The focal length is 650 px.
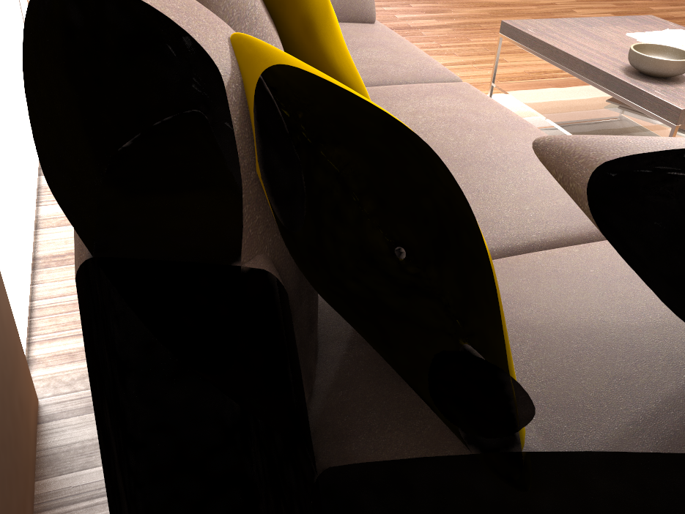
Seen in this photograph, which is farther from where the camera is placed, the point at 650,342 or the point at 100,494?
the point at 100,494

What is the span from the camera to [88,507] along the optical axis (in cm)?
141

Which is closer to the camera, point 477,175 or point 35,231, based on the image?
point 477,175

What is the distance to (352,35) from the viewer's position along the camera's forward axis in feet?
8.26

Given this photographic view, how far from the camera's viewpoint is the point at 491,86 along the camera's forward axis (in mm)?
3081

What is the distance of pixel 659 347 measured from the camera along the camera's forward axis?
1032mm

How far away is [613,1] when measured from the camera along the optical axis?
6.14 m

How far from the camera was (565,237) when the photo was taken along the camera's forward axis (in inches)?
54.5

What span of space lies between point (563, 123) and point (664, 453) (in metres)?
1.77

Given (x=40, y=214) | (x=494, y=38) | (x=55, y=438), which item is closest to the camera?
(x=55, y=438)

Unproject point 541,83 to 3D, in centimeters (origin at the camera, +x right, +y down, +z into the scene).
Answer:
(96, -84, 312)

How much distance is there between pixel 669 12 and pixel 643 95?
14.6ft

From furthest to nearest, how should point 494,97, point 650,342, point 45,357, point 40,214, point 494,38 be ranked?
point 494,38 > point 494,97 > point 40,214 > point 45,357 > point 650,342

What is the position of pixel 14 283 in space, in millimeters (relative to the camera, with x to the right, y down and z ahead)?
(-901, 73, 1797)

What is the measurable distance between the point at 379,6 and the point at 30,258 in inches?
164

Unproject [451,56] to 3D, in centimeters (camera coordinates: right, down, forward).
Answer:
(73, -134, 434)

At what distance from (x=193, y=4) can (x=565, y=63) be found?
1.92 meters

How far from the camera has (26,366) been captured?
1.56 metres

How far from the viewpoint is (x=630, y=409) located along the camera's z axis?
92 cm

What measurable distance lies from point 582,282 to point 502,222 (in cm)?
26

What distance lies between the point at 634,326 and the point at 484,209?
46cm

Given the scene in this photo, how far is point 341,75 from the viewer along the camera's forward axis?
1780mm

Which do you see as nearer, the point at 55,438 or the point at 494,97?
the point at 55,438
